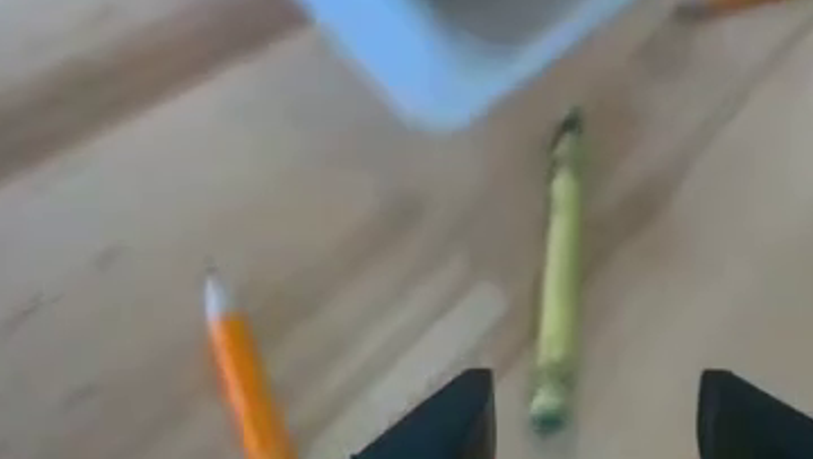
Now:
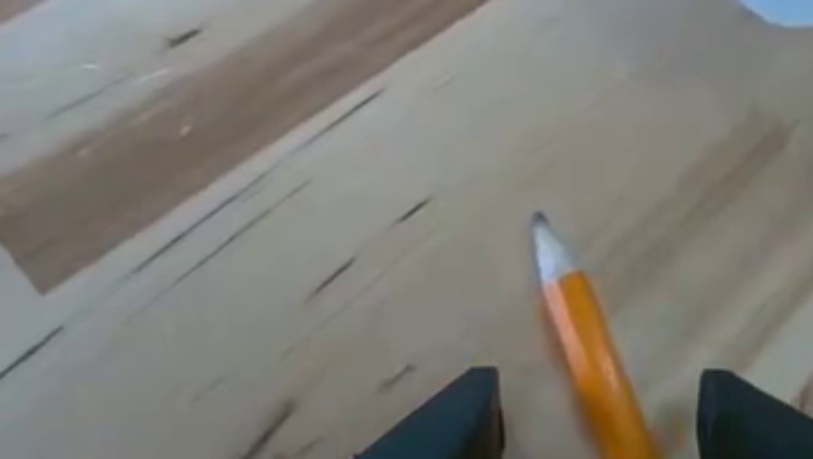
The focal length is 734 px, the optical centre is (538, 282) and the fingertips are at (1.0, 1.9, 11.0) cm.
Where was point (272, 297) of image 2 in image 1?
out of view
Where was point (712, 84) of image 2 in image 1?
[367, 172]
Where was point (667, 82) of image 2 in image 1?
[330, 167]
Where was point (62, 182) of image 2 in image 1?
out of view
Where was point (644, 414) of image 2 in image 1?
[286, 424]
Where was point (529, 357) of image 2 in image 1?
[193, 380]
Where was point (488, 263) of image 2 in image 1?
[161, 306]
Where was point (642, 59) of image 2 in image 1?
[310, 147]
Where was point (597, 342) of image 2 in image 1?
[251, 368]
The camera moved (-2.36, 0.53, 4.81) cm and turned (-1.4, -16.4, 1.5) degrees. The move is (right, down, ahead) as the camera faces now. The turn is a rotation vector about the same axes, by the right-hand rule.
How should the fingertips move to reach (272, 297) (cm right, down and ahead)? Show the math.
In image 1: out of view, so can't triangulate
Depth by eye: about 11.3 cm
Right of the camera = (x - centre x) * depth / focal length = (272 - 538) * 11.3 / 734 = -4.1 cm
Down from the camera = (y - centre y) * depth / focal length = (297 - 282) * 11.3 / 734 = 0.2 cm
Offset = (right, down, depth) - fingertips = (-4.1, 0.2, 11.3) - (1.0, 1.9, 11.0) = (-5.1, -1.7, 0.3) cm
Between the fingers? no
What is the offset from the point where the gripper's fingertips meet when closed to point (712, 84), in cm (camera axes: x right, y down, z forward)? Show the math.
In image 1: (367, 172)
Lens distortion: small
Without the rotation = (367, 172) rotated by (1.4, 16.4, -1.5) degrees = (577, 158)
Shift in x = 577 - 712 = -135 px
Pixels from centre = 577 - 538 = 39 px
Depth = (focal length * move right - pixels from centre * move ahead) / shift = (734 * (-2.36) - 39 * 4.81) / (-135) = (-1732.24 - 187.59) / (-135) = -1919.83 / (-135) = 14.2 cm
Right of the camera = (x - centre x) * depth / focal length = (712 - 538) * 14.2 / 734 = 3.4 cm
Down from the camera = (y - centre y) * depth / focal length = (84 - 282) * 14.2 / 734 = -3.8 cm
Offset = (right, down, depth) - fingertips = (3.4, -3.8, 14.2) - (1.0, 1.9, 11.0) = (2.4, -5.7, 3.2) cm
Between the fingers? no
